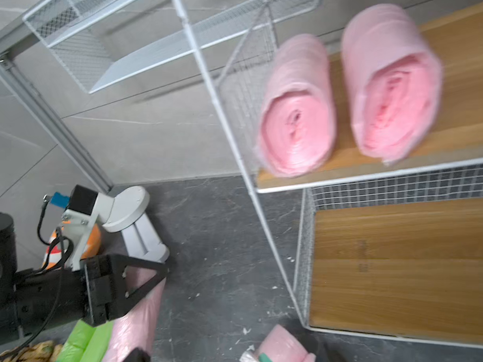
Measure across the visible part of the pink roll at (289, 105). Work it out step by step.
Actual size ≈ 4.1 cm
Edges: (262, 105), (334, 105)
Apparent size = 334 - 262 = 72 px
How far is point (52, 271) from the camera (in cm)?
27.8
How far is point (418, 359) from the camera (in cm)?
29.3
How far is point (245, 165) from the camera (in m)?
0.19
